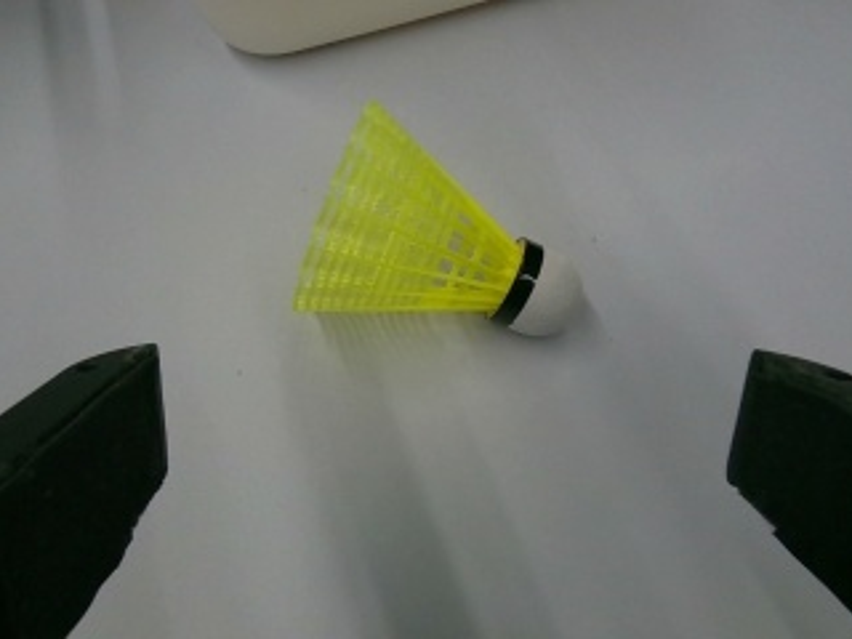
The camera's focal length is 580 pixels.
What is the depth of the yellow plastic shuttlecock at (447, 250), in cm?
16.6
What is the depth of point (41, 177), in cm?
22.2
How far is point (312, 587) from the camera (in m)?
0.151
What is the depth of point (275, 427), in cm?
17.2
